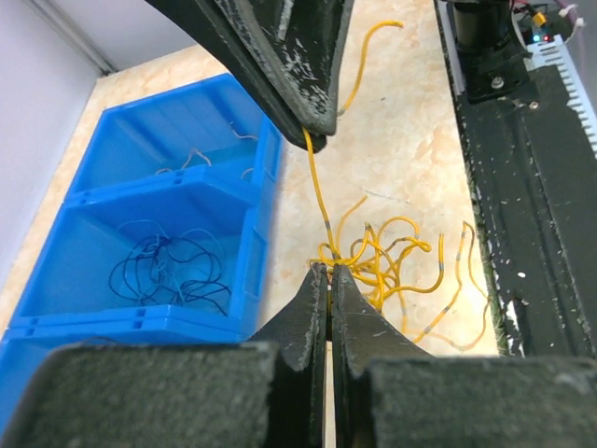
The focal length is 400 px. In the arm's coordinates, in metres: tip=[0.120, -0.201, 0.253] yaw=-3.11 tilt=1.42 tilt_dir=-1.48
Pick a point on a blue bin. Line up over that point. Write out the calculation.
Blue bin: at (26, 343)
Where the gripper would land: (446, 381)
Gap right in the picture: about -0.385 m
Gap up in the picture: about 0.042 m
Picture right, in the arm's axes = (cos(yaw), sin(yaw)) = (cos(-3.11), sin(-3.11)) = (-1.000, -0.032)
Picture up, in the arm's axes = (-sin(yaw), cos(yaw)) = (0.032, -1.000)
Move = gap right * picture right + gap up * picture up = -0.385 * (-1.000, -0.032) + 0.042 * (0.032, -1.000) = (0.386, -0.030) m
Target = tip + move = (0.120, -0.201) + (0.386, -0.030) = (0.506, -0.231) m
Distance to move = sqrt(0.386^2 + (-0.030)^2) = 0.387 m
Already lined up (within 0.02 m)? 0.387 >= 0.02, so no
